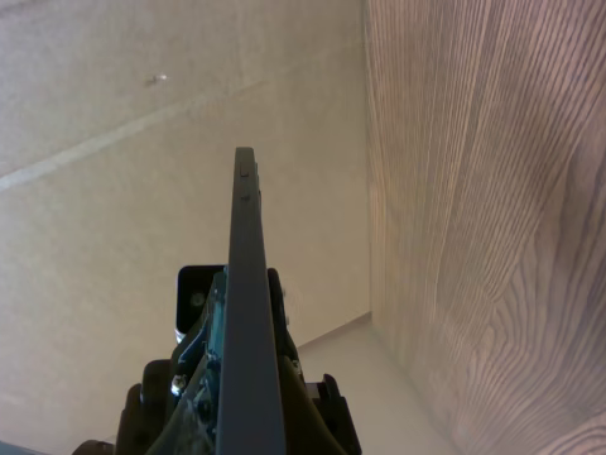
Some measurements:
Point (347, 370) lies at roughly 38.9 in from the camera.
Point (514, 292) lies at roughly 17.0 in from the camera.
Point (227, 228) lies at roughly 22.7 in from the camera.
